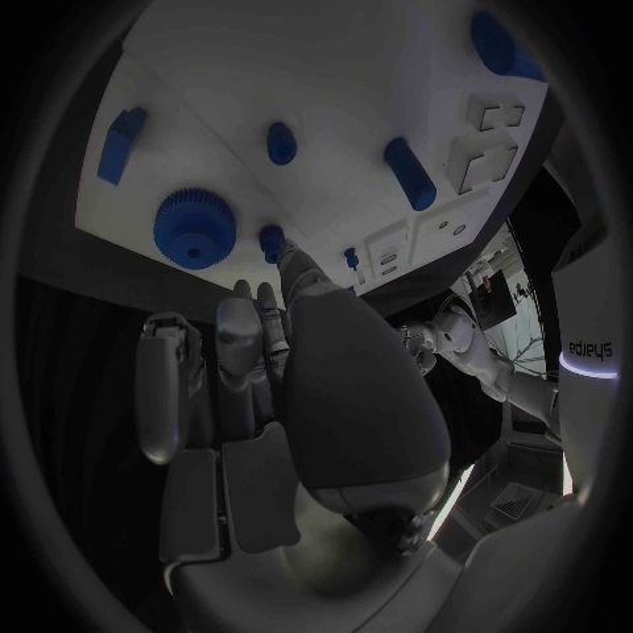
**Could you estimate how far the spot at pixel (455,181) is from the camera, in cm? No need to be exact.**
About 11 centimeters from the camera.

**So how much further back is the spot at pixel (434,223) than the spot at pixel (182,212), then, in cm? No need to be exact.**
Approximately 9 centimeters.

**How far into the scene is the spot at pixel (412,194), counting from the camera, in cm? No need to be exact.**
It's 8 centimeters away.

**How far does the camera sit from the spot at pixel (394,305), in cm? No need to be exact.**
The camera is 54 centimeters from the spot at pixel (394,305).

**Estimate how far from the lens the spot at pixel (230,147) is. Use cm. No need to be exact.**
6 centimeters.

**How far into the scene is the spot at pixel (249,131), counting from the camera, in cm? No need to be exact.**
That's 6 centimeters.

